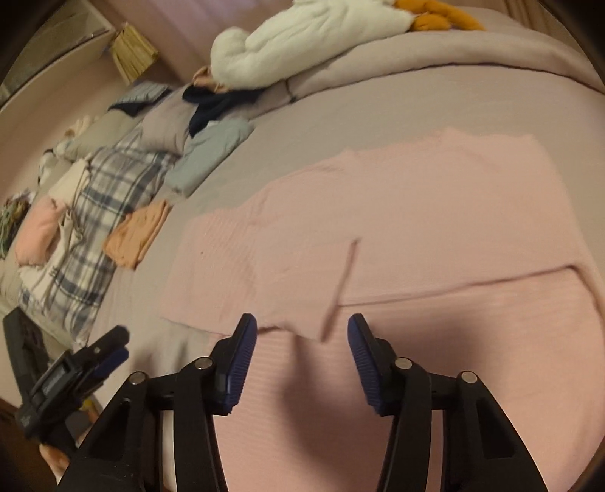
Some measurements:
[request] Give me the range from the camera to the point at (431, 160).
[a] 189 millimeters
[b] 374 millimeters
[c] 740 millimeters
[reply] a
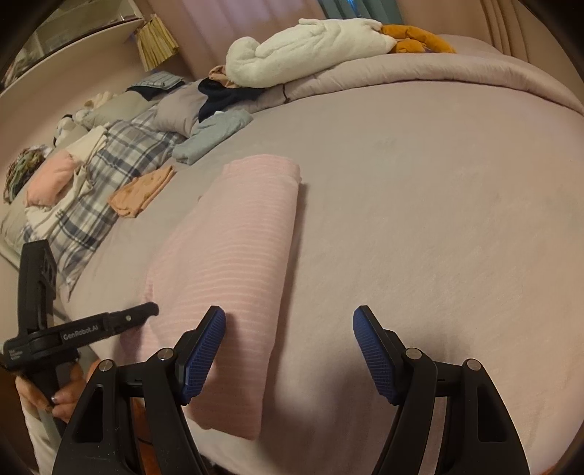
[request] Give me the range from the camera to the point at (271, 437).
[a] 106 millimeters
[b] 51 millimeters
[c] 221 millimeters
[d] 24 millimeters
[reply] a
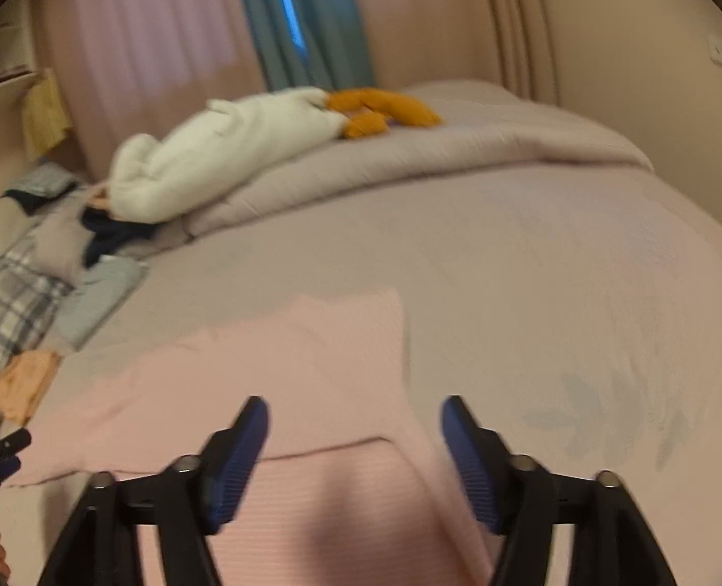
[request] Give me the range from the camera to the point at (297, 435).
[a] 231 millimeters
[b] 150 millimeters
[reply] a
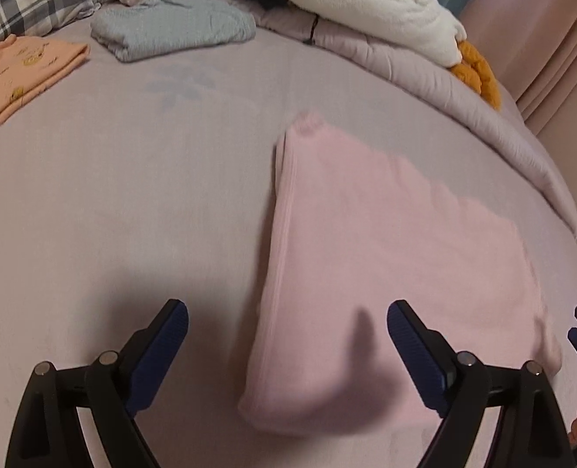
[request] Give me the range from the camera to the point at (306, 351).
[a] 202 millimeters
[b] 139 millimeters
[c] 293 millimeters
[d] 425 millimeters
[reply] b
